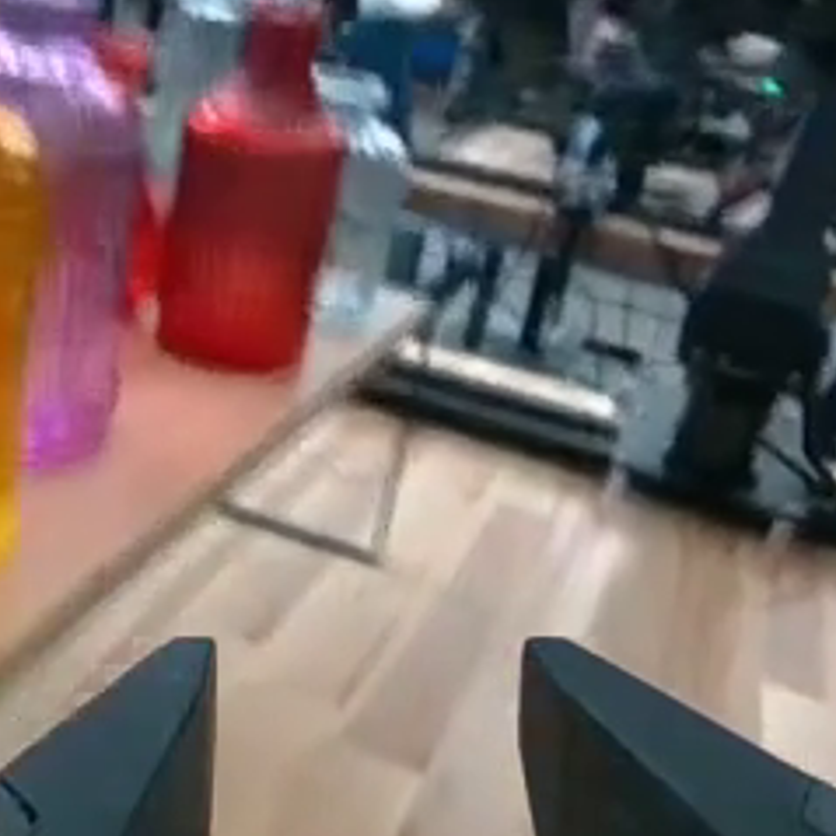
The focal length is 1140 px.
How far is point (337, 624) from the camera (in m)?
0.551
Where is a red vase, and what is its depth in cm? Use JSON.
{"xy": [260, 148], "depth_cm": 37.8}
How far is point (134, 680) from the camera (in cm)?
9.3
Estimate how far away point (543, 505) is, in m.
0.719
